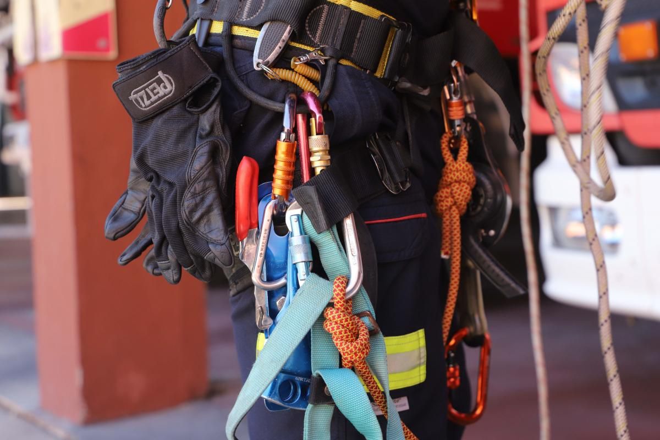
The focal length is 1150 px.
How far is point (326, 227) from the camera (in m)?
1.09
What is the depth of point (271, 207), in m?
1.10
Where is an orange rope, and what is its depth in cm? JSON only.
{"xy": [451, 215], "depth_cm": 126.5}
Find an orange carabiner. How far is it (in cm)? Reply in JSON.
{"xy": [479, 381], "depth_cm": 135.1}
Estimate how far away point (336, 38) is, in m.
1.13
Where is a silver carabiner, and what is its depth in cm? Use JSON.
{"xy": [263, 251], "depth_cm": 108.9}
